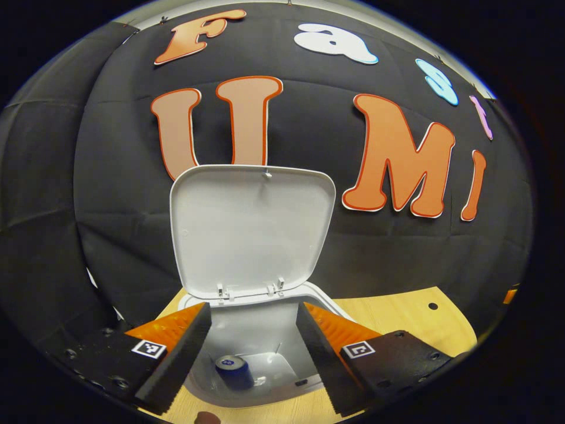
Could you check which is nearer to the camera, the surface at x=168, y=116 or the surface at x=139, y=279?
the surface at x=168, y=116
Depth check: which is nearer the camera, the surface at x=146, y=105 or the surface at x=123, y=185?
the surface at x=146, y=105
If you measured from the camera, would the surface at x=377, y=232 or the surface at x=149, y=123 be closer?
the surface at x=149, y=123
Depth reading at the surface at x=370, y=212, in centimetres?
~44.7 cm
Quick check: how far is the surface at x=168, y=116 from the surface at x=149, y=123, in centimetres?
~6.6 cm
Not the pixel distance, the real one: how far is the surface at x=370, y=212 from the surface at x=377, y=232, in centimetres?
~7.8 cm
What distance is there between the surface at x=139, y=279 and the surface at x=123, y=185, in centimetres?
~40.0 cm
